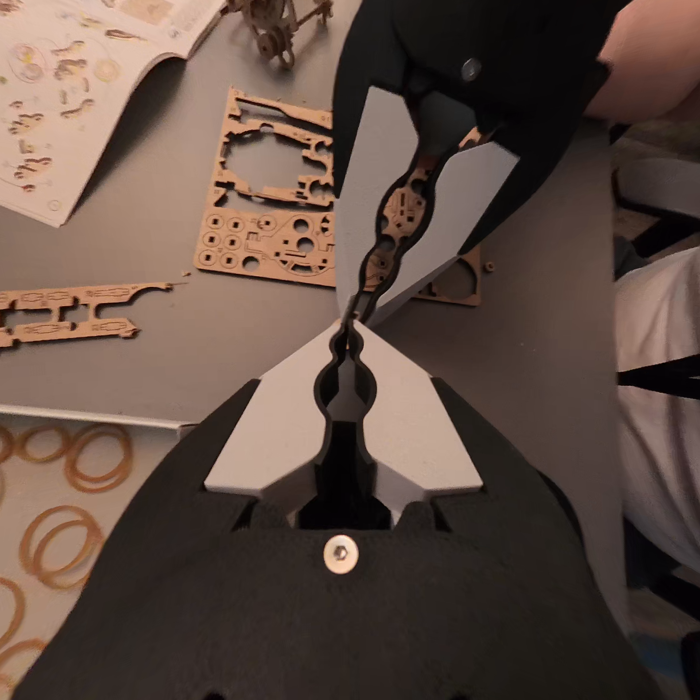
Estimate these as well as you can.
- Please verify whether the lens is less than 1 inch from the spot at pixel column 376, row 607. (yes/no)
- No
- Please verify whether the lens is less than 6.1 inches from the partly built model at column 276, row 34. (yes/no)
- No
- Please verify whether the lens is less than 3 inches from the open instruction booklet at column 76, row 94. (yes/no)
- No
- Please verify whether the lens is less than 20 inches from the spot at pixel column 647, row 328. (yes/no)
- Yes
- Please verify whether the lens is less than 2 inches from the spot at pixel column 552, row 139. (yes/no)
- No
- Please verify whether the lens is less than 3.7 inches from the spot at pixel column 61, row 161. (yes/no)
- No
